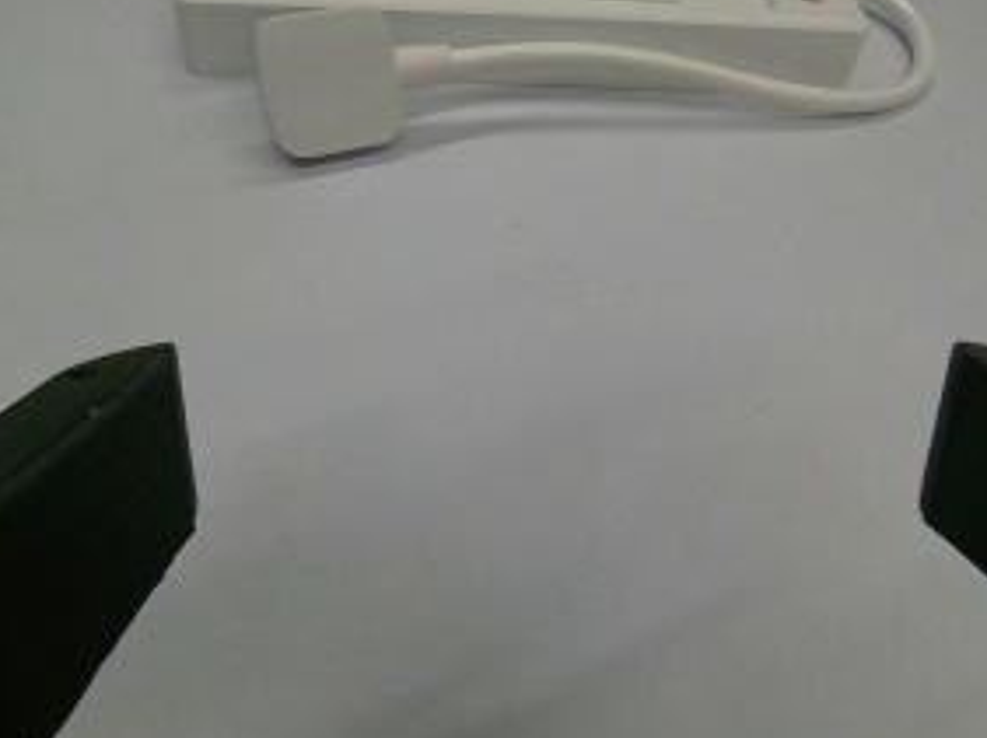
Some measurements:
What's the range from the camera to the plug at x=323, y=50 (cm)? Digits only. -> 19.7
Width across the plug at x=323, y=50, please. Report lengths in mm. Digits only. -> 37
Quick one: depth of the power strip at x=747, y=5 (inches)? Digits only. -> 9.4
